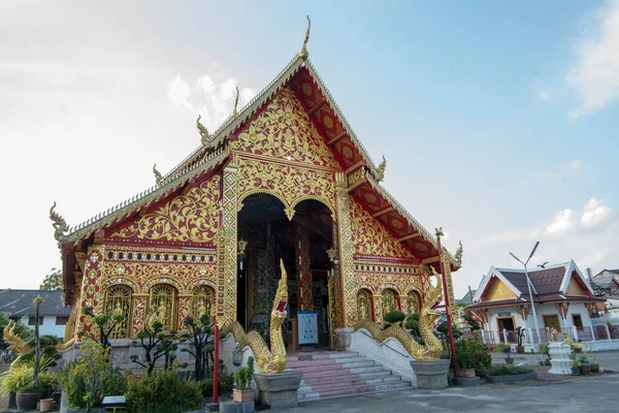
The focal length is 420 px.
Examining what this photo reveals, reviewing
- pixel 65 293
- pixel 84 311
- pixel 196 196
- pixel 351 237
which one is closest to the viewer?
pixel 84 311

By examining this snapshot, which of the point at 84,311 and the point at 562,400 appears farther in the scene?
the point at 84,311

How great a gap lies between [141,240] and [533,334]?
21218 millimetres

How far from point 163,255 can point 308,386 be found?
4717mm

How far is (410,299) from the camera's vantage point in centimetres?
1425

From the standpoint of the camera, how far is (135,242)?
1020cm

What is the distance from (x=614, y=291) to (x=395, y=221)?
1219 inches

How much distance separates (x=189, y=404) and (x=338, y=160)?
8928 millimetres

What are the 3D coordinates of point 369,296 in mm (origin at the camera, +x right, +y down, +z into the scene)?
(1942, 2904, 13453)

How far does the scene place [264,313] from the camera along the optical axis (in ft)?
52.7

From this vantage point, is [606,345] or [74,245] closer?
[74,245]

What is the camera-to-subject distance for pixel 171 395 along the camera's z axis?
283 inches

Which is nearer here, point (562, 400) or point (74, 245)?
point (562, 400)

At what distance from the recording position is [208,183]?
11.5 m

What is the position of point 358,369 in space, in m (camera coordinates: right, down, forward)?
(1.24, 4.10, 10.55)

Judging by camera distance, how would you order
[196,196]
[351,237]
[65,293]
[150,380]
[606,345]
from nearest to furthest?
[150,380] < [196,196] < [351,237] < [65,293] < [606,345]

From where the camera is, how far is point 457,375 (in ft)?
33.9

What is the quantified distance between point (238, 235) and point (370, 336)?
24.1ft

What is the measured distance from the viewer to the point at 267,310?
16203 millimetres

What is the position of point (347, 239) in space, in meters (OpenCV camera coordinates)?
(1.20, 1.03, 13.29)

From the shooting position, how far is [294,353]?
11.9 m

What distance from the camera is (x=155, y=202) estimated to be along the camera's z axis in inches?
413

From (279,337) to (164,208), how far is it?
4628mm
